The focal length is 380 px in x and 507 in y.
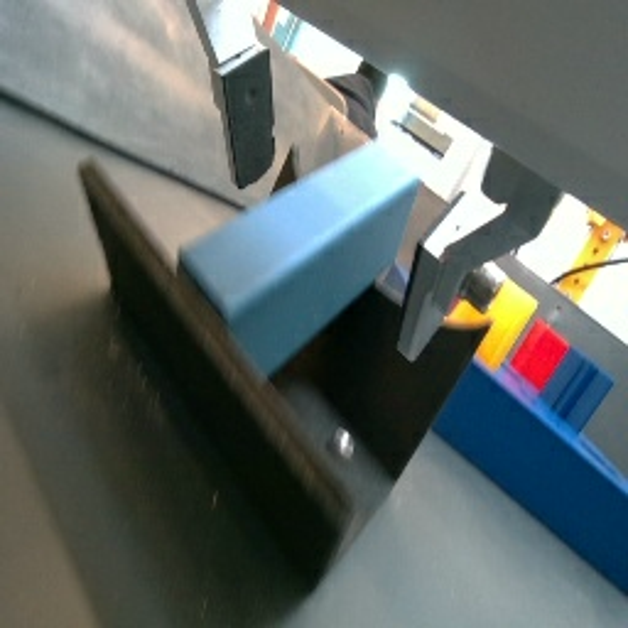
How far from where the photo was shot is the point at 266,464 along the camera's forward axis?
9.7cm

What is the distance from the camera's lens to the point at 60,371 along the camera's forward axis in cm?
11.2

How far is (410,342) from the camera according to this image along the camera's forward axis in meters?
0.12

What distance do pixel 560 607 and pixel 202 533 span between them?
0.21m

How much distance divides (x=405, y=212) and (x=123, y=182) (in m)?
0.19

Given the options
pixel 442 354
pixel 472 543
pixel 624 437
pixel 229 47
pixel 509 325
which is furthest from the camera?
pixel 624 437

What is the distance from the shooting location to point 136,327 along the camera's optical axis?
14.7 centimetres

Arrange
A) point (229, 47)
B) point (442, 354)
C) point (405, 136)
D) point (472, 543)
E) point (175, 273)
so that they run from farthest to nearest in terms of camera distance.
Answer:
point (405, 136) → point (472, 543) → point (442, 354) → point (229, 47) → point (175, 273)

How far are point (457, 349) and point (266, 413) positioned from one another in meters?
0.10

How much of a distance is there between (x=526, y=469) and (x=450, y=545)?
13.9 cm

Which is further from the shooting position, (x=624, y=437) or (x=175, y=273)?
(x=624, y=437)

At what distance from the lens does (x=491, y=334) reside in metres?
0.30

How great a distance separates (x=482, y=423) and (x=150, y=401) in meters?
0.24

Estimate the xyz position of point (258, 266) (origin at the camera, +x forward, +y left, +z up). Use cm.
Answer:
(11.4, 1.4, 1.1)

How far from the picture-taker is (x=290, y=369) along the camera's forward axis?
0.19 metres

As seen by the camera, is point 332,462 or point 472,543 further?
point 472,543

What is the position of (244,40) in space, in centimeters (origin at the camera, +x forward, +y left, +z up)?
(14.0, 2.3, 7.6)

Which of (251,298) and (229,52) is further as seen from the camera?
(229,52)

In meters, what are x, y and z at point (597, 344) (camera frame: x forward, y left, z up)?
(0.498, -0.381, -0.030)

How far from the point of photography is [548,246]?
5.750 feet

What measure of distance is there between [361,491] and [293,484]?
0.07 m

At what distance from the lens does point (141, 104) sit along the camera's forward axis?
0.31 meters

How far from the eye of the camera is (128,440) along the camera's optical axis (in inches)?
4.31
